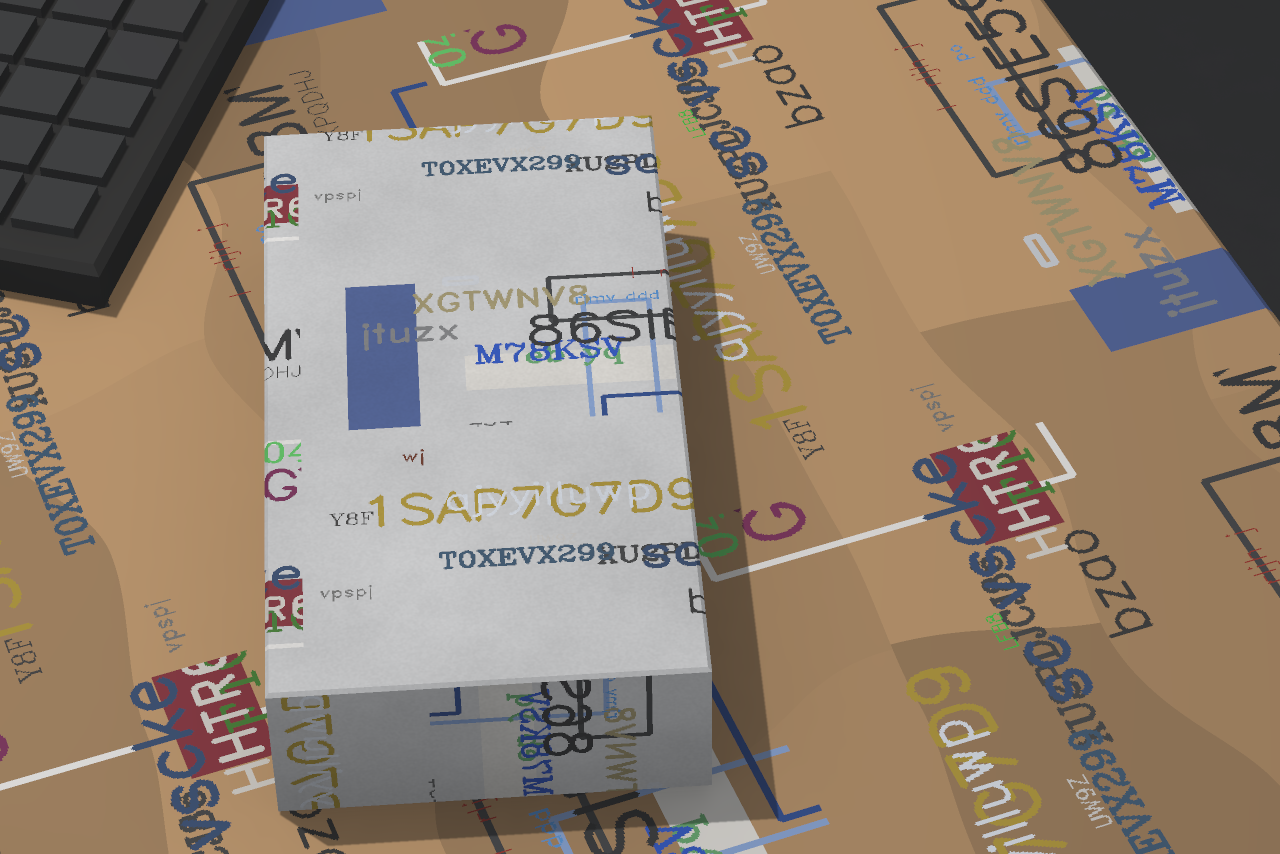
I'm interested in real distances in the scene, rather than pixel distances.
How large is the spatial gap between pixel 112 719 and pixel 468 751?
0.08m

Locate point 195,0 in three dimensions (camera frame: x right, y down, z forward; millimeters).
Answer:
(-112, -108, 1009)

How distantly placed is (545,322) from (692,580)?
86 millimetres

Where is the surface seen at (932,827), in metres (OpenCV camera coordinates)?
(0.061, 0.084, 0.836)

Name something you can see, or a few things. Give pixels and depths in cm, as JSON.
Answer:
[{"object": "box", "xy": [476, 469], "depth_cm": 86.1}]

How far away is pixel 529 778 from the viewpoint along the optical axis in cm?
83.9

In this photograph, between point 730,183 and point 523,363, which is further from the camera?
point 730,183

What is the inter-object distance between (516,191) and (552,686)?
0.15 meters

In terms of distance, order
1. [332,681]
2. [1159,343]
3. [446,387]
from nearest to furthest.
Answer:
[332,681] < [446,387] < [1159,343]

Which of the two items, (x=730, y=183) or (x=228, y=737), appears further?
(x=730, y=183)

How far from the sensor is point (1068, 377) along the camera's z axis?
0.93 m

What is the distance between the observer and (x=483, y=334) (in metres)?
0.89

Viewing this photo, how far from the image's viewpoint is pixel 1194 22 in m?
2.34

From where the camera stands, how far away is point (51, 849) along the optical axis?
83.5cm

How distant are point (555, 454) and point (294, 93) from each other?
18.5cm

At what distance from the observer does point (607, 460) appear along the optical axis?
86.2 centimetres

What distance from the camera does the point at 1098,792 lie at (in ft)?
2.76

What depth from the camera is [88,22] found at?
3.302 ft
